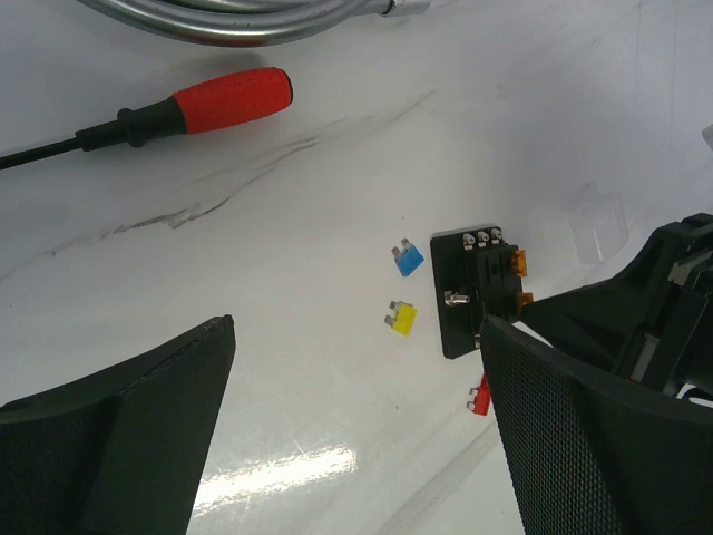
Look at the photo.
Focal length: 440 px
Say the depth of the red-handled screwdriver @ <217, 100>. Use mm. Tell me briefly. Looks like 196 mm.
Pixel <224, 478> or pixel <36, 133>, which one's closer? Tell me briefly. Pretty sure it's pixel <36, 133>.
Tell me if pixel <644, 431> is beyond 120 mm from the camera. No.
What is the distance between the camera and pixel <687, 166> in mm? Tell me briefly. Somewhere near 538 mm.
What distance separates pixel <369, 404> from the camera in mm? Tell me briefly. It's about 267 mm away.
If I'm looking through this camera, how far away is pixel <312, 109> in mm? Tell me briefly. Maybe 244 mm.
